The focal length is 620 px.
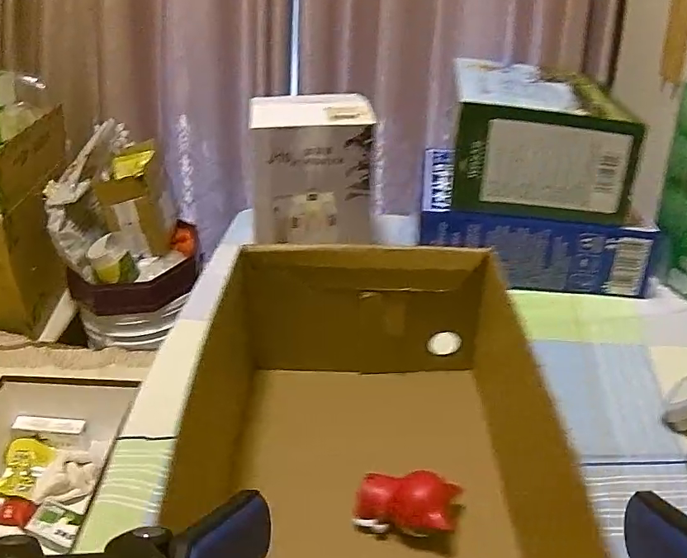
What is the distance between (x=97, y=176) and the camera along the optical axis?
1.175 meters

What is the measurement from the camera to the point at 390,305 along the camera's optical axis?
52.7 cm

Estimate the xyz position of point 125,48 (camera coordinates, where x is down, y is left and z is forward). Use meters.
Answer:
(-0.656, 0.631, 1.587)

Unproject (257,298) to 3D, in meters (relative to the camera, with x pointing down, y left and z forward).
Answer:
(0.016, 0.075, 0.529)

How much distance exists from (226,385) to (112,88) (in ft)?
4.829

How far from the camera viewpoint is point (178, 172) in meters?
1.747

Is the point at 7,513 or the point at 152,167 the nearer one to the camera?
the point at 7,513

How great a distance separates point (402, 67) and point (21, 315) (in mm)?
1108

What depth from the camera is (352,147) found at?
65.5 cm

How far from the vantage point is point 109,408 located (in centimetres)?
82.7

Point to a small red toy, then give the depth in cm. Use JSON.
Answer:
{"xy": [410, 502], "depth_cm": 38.7}

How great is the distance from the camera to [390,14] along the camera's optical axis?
1.493 meters

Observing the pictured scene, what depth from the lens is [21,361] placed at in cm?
102.7

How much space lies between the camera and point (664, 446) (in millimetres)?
472

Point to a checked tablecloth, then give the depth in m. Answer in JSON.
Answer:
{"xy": [639, 364], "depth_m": 0.574}

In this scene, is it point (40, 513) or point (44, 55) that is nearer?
point (40, 513)

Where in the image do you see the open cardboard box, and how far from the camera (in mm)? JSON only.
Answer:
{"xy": [552, 455], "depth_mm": 329}

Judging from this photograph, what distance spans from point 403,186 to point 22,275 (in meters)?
1.049

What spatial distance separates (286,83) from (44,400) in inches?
41.94

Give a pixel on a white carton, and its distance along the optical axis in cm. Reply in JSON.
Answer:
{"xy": [311, 170], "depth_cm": 66.2}

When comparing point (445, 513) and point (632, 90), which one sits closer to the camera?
point (445, 513)
